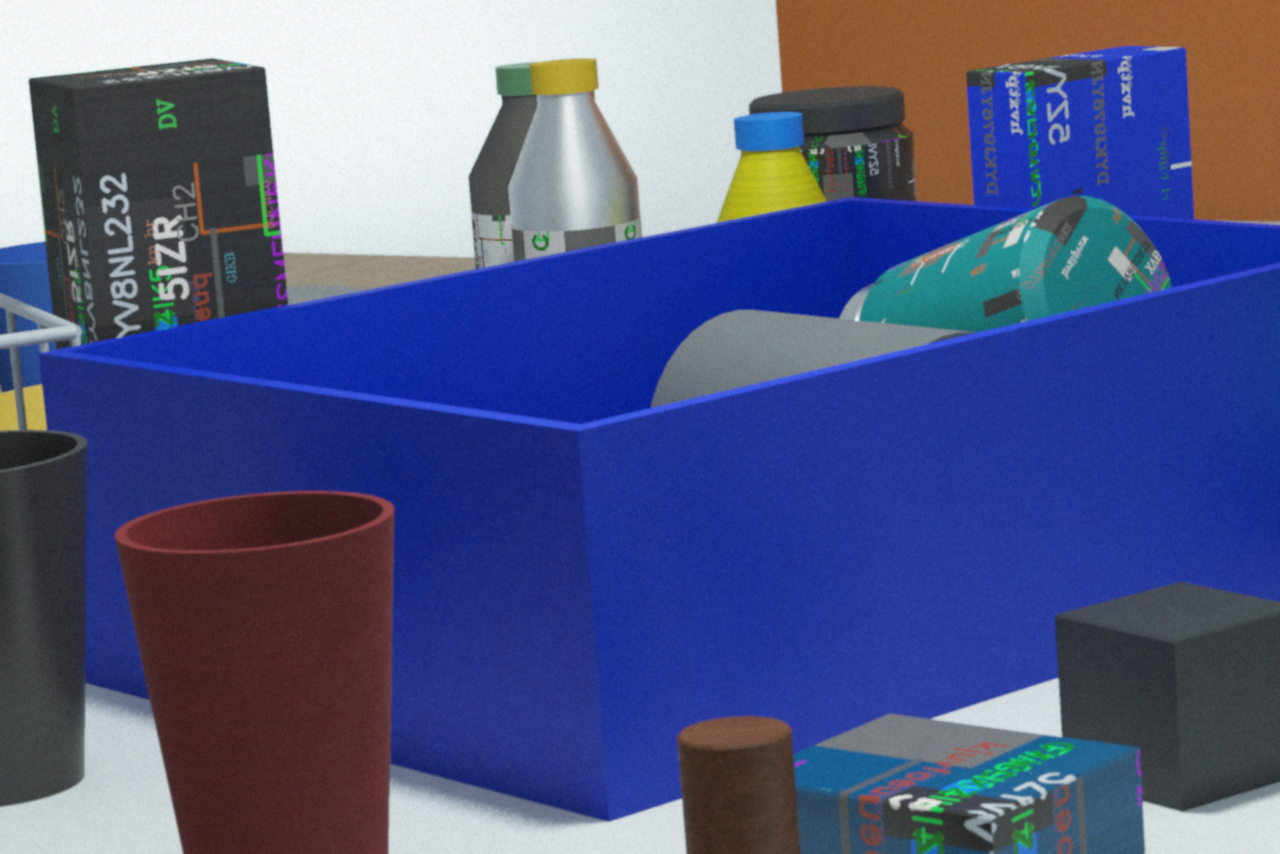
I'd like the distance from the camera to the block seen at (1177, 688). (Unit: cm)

roughly 108 cm

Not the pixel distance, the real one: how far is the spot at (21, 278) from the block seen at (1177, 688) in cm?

roughly 79 cm

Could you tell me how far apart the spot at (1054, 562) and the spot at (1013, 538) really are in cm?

roughly 2 cm

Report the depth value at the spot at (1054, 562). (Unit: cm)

roughly 124 cm

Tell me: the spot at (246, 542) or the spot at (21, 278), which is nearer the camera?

the spot at (246, 542)

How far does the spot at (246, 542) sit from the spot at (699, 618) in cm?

roughly 15 cm

